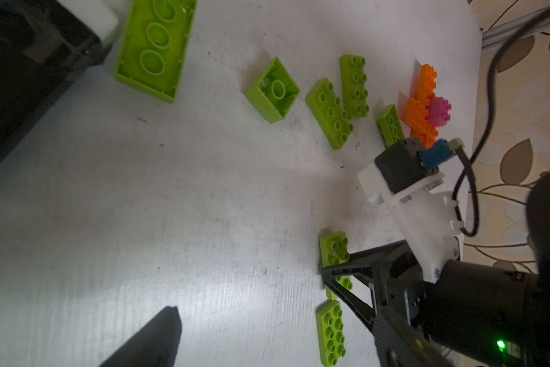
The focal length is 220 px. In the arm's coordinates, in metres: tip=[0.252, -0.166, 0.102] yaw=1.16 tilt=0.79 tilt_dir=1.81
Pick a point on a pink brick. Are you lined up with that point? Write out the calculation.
Pink brick: at (438, 111)
Spot straight below the gripper: (204, 264)
Error right in the picture ~ 0.337 m
Error up in the picture ~ 0.160 m
Picture right, in the arm's axes = (cos(yaw), sin(yaw)) = (cos(1.16), sin(1.16)) = (0.399, 0.917)
Picture up, in the arm's axes = (-sin(yaw), cos(yaw)) = (-0.917, 0.399)
Move = error right * picture right + error up * picture up = 0.337 * (0.399, 0.917) + 0.160 * (-0.917, 0.399) = (-0.012, 0.373) m
Goal = tip + move = (0.252, -0.166) + (-0.012, 0.373) = (0.240, 0.207) m
Distance to move = sqrt((-0.012)**2 + 0.373**2) = 0.373 m
Lined up (within 0.02 m)? 0.373 >= 0.02, so no
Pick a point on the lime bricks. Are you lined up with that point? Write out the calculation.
Lime bricks: at (155, 47)
Spot straight below the gripper: (204, 264)
Error right in the picture ~ -0.033 m
Error up in the picture ~ 0.131 m
Picture right, in the arm's axes = (cos(yaw), sin(yaw)) = (cos(1.16), sin(1.16)) = (0.399, 0.917)
Picture up, in the arm's axes = (-sin(yaw), cos(yaw)) = (-0.917, 0.399)
Move = error right * picture right + error up * picture up = -0.033 * (0.399, 0.917) + 0.131 * (-0.917, 0.399) = (-0.133, 0.022) m
Goal = tip + move = (0.252, -0.166) + (-0.133, 0.022) = (0.119, -0.144) m
Distance to move = sqrt((-0.133)**2 + 0.022**2) = 0.135 m
Lined up (within 0.02 m)? 0.135 >= 0.02, so no
